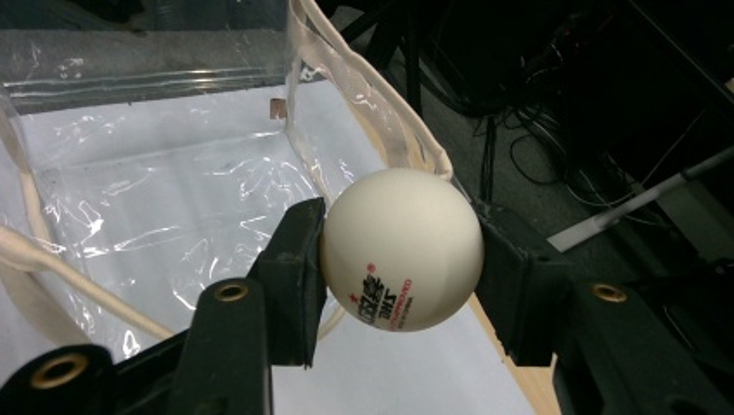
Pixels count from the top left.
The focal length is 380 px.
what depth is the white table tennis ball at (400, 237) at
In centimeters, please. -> 7.7
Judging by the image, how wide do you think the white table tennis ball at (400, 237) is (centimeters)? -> 3.6
